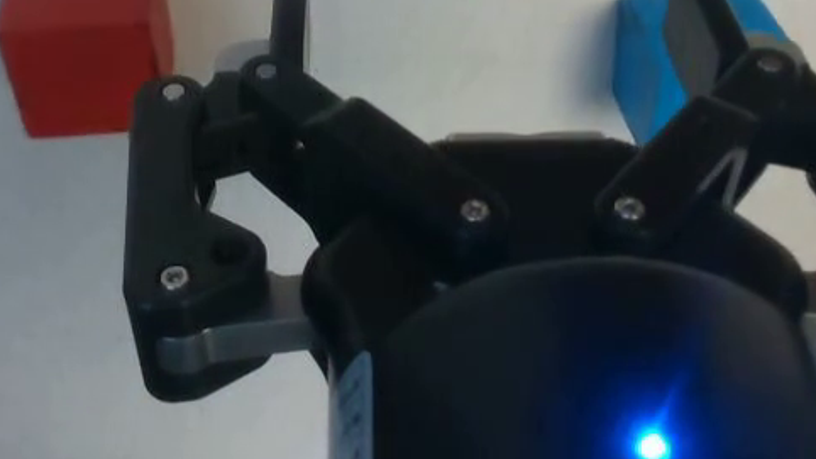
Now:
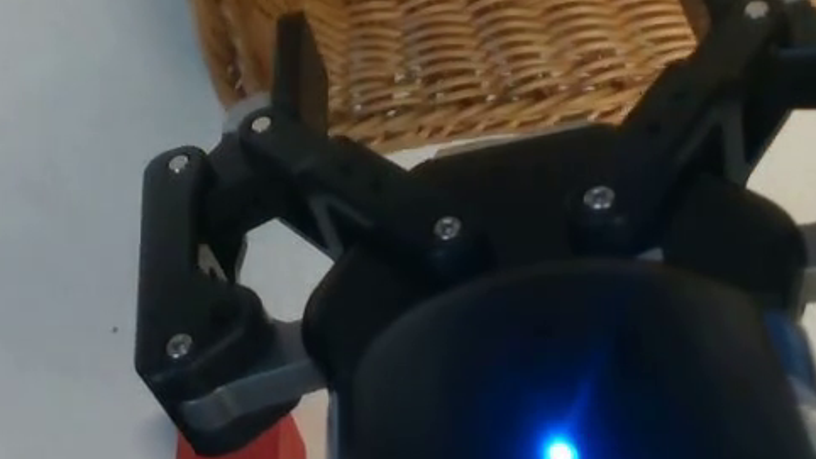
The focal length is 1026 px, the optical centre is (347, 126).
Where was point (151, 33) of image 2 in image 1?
out of view
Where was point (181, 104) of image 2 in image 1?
out of view
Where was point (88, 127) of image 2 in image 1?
out of view
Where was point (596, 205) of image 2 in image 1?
moved
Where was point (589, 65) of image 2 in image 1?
out of view
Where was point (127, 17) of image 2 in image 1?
out of view
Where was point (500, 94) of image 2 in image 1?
out of view
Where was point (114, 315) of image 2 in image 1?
out of view
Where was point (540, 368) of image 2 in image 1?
on the gripper
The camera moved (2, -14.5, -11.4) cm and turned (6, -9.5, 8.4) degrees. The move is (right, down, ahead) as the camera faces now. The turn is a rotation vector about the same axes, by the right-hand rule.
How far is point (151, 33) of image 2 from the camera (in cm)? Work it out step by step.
In image 1: out of view, so can't triangulate
Depth by eye: about 38.0 cm
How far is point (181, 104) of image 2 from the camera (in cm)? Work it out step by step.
In image 1: out of view, so can't triangulate
Depth by eye: about 39.9 cm
